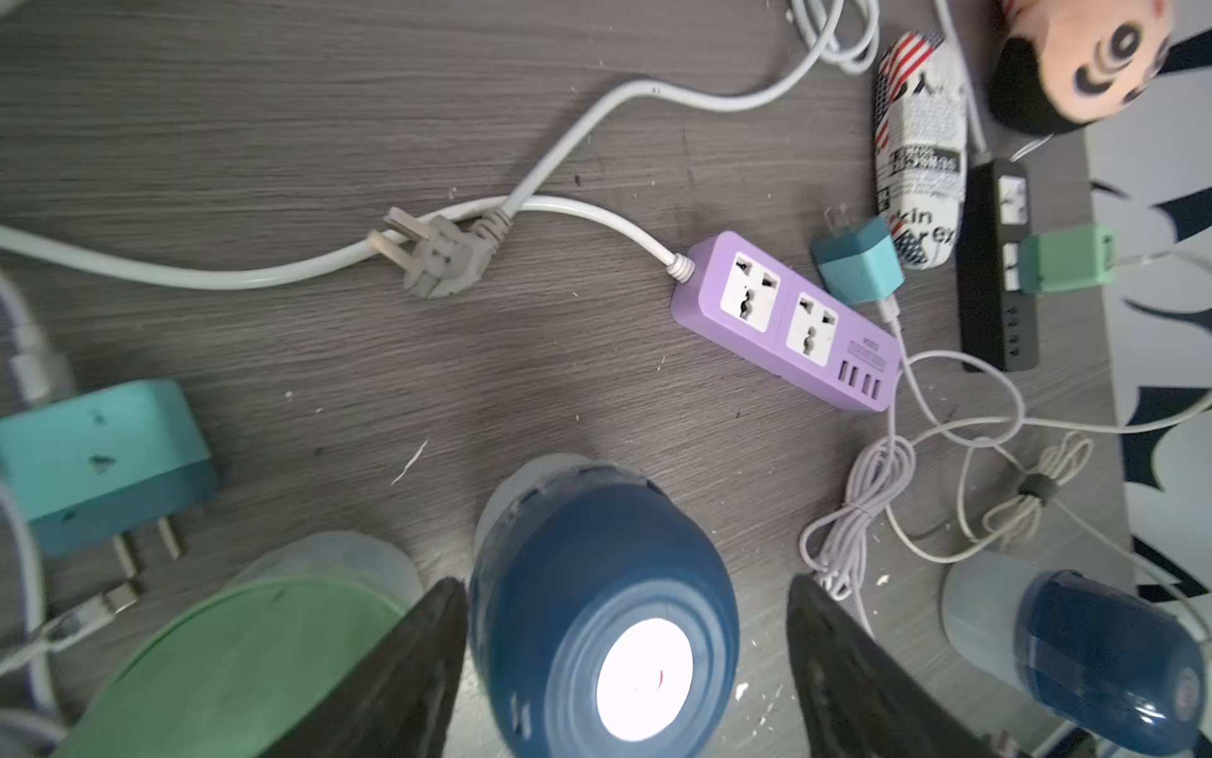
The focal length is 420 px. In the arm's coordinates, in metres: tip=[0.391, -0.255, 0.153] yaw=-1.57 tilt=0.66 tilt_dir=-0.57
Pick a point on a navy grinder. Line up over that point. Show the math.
Navy grinder: at (603, 610)
Where the gripper would land: (588, 570)
Gap right in the image ≈ 0.003 m
Gap up in the image ≈ -0.009 m
Image right, in the arm's axes = (cos(yaw), sin(yaw)) = (cos(-1.57), sin(-1.57)) = (0.001, -1.000)
Image up, in the arm's axes = (-sin(yaw), cos(yaw)) = (1.000, 0.001)
Move = gap right × image right + gap up × image up = 0.003 × (0.001, -1.000) + (-0.009) × (1.000, 0.001) = (-0.009, -0.003) m
Goal = tip + move = (0.391, -0.255) + (-0.009, -0.003) = (0.382, -0.258) m
Length of the move = √((-0.009)² + (-0.003)²) = 0.009 m
Lined up already (within 0.02 m)? 0.009 < 0.02, so yes
